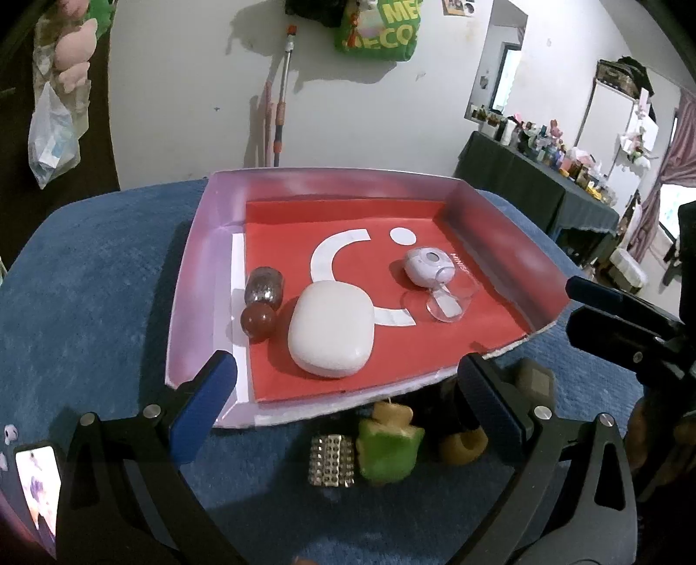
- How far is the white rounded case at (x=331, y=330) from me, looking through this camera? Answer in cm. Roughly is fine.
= 17
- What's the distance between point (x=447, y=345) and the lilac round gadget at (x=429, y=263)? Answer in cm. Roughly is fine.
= 8
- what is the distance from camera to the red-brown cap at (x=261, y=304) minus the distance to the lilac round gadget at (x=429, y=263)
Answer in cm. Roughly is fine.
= -7
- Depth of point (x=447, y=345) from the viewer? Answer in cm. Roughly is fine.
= 21
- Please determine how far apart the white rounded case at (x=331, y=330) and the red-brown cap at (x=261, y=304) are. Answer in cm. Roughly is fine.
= 5
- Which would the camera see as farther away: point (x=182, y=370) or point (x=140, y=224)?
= point (x=140, y=224)
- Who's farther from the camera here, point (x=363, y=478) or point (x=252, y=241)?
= point (x=252, y=241)
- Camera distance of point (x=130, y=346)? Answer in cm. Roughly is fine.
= 15
